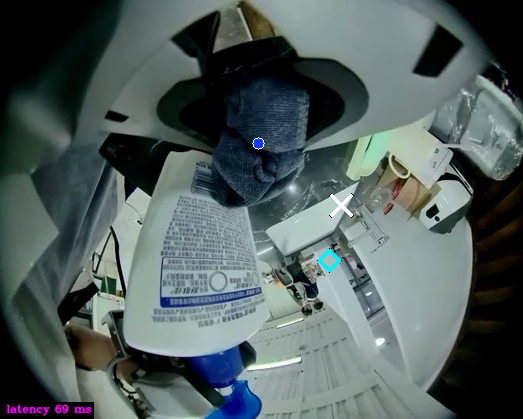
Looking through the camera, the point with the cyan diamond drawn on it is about 163.8cm away.
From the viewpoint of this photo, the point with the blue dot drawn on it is 6.5cm away.
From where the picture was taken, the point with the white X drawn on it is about 36.9cm away.
